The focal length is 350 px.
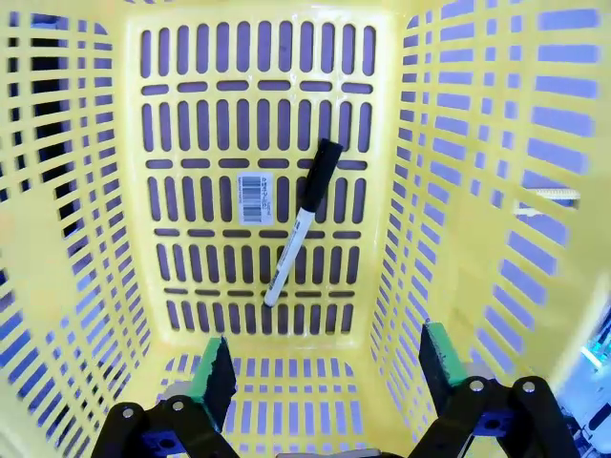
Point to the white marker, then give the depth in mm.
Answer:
(304, 221), 239 mm

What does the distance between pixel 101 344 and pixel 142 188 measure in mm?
116

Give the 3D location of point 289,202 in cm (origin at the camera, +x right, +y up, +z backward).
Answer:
(-1.0, 2.1, -24.5)

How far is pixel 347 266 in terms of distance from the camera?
0.269m

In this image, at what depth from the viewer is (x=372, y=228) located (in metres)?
0.256

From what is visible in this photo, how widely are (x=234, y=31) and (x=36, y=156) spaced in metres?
0.142

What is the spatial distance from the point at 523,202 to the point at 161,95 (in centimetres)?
22.0

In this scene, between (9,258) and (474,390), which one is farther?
(9,258)

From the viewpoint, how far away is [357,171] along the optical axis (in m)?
0.238

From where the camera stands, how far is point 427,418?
0.181 metres

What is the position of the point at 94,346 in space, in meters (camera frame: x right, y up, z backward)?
(-0.138, -0.076, -0.191)

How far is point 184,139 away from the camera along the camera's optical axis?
22.5 cm

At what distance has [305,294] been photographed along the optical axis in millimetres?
278

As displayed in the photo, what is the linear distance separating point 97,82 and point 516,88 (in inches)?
8.83

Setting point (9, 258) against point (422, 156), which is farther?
point (422, 156)

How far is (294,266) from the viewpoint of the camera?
0.266 meters

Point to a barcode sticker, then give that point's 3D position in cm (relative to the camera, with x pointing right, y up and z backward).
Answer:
(251, 198), at (-3.7, 2.3, -24.2)

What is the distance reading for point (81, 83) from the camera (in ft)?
0.524

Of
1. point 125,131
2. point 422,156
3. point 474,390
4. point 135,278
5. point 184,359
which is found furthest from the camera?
point 184,359
